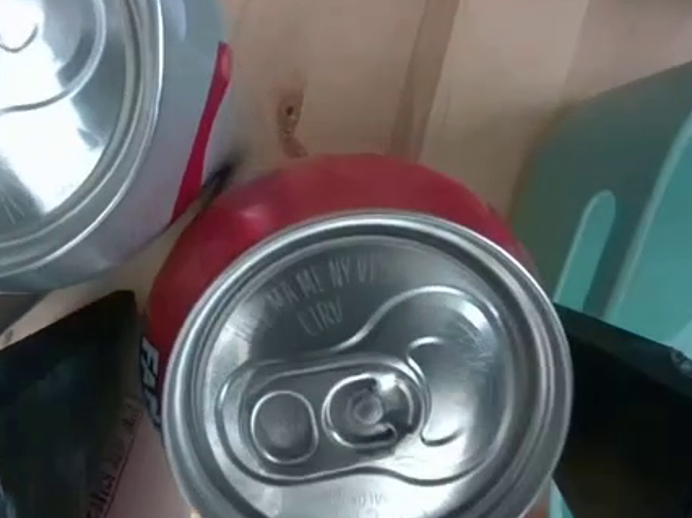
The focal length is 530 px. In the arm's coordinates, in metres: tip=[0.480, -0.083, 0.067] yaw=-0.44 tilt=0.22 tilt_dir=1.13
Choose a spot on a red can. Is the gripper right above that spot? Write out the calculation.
Red can: at (363, 364)
Spot straight below the gripper: (325, 318)
Offset right in the picture ≈ 0.001 m
Offset up in the picture ≈ 0.006 m (measured in the arm's xy plane; from this camera angle, the point appears below the landing spot)
Picture right, in the arm's axes = (cos(yaw), sin(yaw)) = (cos(-0.44), sin(-0.44)) = (0.905, -0.426)
Picture up, in the arm's axes = (-sin(yaw), cos(yaw)) = (0.426, 0.905)
Move = offset right × picture right + offset up × picture up = 0.001 × (0.905, -0.426) + 0.006 × (0.426, 0.905) = (0.003, 0.005) m
New position = tip + move = (0.480, -0.083) + (0.003, 0.005) = (0.483, -0.078) m
Distance to move = √(0.003² + 0.005²) = 0.006 m
Lined up (within 0.02 m)? 0.006 < 0.02, so yes
